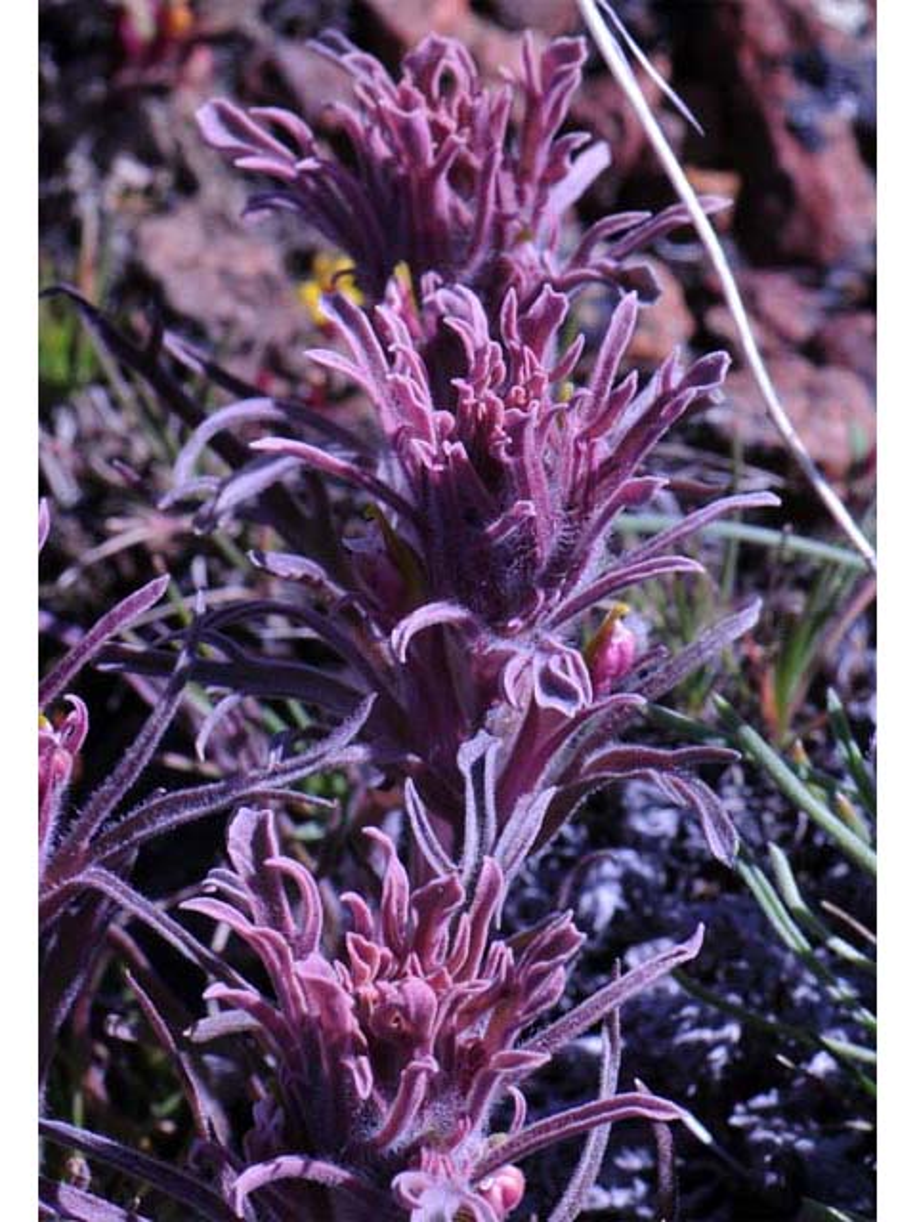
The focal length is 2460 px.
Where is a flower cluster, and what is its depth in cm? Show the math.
Location: (400, 1035)
Edges: (186, 905), (671, 1119)
Apparent size = √((671 − 186)² + (1119 − 905)²) = 530 px
Real size ≈ 4.9 cm
Depth = focal length × real size ÷ apparent size = 2460 × 4.9 ÷ 530 = 22.7 cm
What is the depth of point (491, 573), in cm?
24.7
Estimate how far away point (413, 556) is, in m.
0.26
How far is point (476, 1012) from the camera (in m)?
0.23
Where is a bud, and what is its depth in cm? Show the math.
Location: (610, 650)
Edges: (598, 695), (623, 604)
Apparent size = √((623 − 598)² + (695 − 604)²) = 94 px
Real size ≈ 1.0 cm
Depth = focal length × real size ÷ apparent size = 2460 × 1.0 ÷ 94 = 26.2 cm
